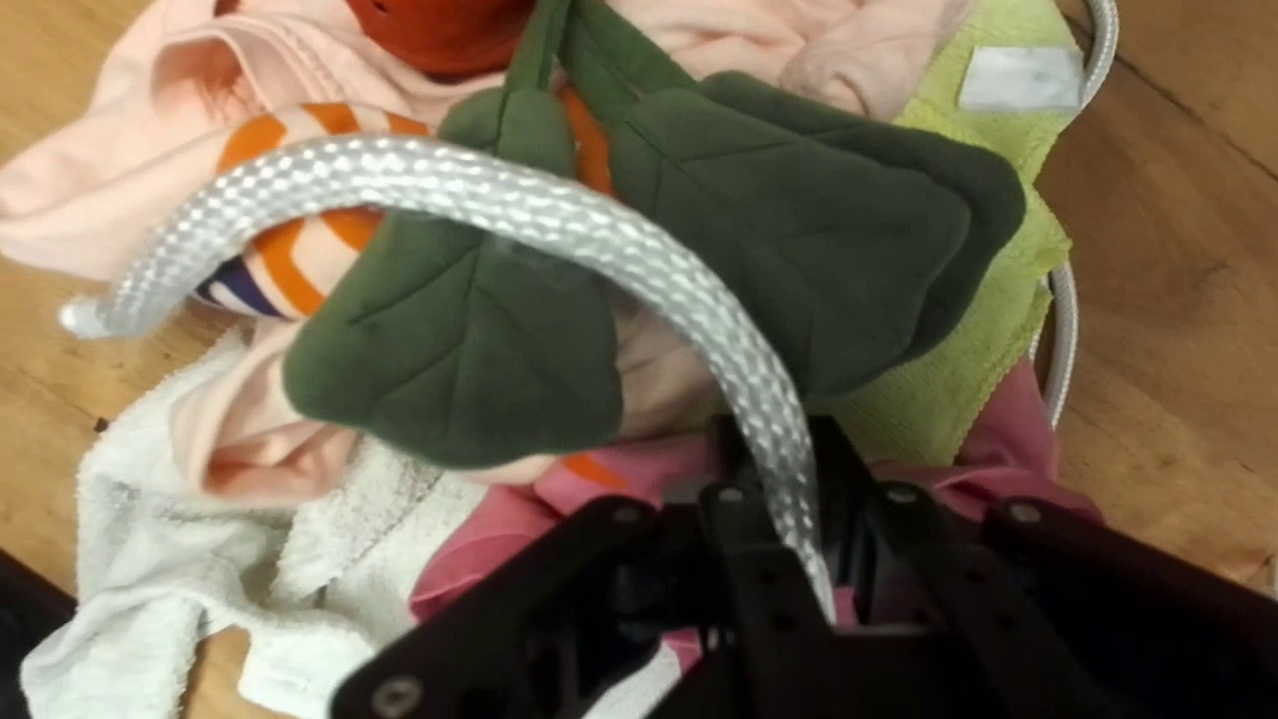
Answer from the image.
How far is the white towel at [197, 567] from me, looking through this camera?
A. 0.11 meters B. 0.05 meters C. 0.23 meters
C
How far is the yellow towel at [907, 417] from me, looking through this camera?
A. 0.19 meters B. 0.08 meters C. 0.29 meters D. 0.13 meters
A
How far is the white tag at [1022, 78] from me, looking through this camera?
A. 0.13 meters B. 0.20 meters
B
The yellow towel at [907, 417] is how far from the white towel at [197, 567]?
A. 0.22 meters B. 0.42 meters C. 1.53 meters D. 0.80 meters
A
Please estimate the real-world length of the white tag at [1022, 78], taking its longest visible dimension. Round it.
0.03 meters
